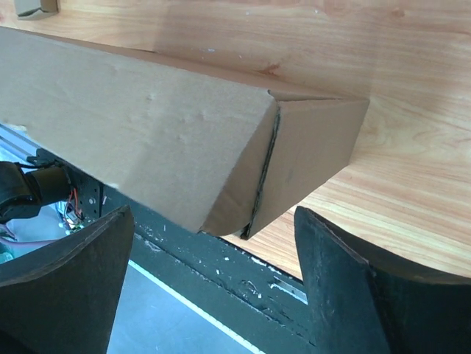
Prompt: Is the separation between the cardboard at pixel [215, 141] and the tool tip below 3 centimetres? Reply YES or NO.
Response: NO

